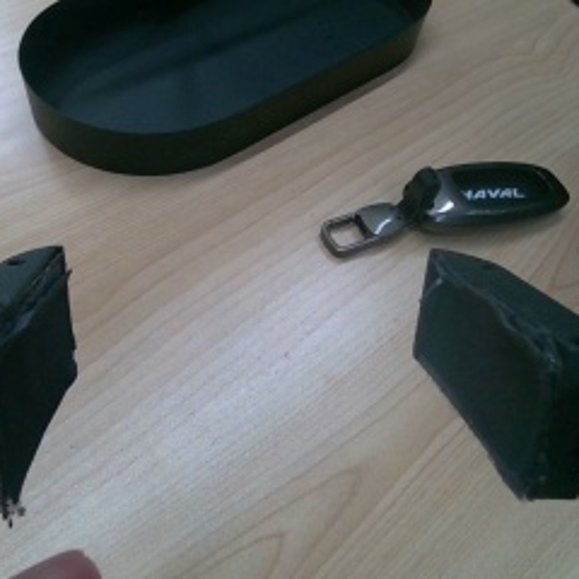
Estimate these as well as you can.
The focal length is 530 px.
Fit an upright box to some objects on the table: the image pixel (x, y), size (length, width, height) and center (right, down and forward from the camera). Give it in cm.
black car key fob: [461, 196]; [12.9, 3.3, 2.6]; [7.9, -4.3, 28.0] cm

